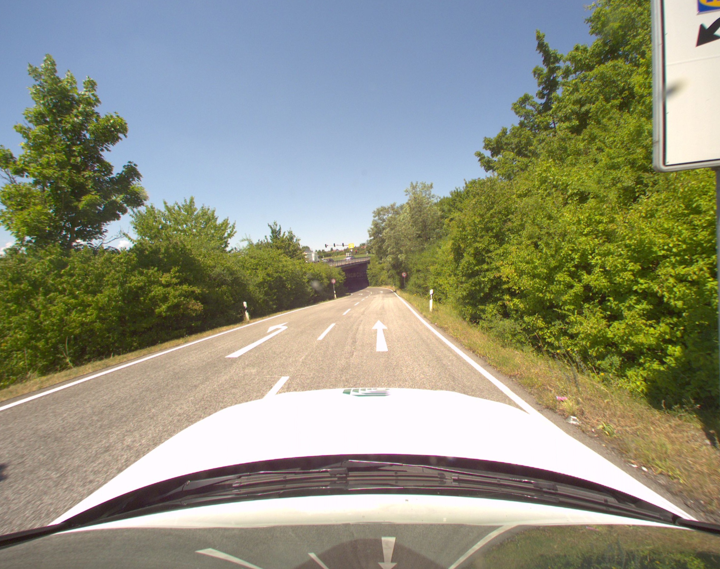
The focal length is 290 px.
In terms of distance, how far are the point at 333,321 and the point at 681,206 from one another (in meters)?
9.57

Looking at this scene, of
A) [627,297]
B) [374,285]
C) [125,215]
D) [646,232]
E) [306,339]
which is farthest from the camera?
[374,285]

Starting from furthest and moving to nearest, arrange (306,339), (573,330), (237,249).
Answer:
(237,249) > (306,339) > (573,330)

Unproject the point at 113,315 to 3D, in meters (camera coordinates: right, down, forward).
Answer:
(-6.22, 0.77, 7.33)

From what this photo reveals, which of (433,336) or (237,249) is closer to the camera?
(433,336)

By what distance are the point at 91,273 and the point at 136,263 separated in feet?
4.03

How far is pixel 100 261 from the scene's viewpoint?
8.14 metres

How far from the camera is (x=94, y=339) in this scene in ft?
24.2

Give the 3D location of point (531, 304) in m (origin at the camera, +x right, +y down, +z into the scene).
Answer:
(3.71, 0.42, 6.19)

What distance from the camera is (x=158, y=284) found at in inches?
365

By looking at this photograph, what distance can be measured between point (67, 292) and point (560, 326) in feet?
37.3

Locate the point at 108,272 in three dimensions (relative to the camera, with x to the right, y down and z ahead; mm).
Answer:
(-6861, -323, 7915)

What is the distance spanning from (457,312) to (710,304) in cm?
957

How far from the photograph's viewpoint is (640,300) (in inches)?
174

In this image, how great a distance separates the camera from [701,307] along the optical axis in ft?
11.6

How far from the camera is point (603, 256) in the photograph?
470 cm

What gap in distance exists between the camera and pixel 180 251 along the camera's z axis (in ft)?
38.5

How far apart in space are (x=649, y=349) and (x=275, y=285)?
57.7 ft

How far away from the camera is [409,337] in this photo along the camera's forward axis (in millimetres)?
7766

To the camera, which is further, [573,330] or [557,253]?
[557,253]

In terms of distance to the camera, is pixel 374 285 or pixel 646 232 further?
pixel 374 285

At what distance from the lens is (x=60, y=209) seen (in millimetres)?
8920

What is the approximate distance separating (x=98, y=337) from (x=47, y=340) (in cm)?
109
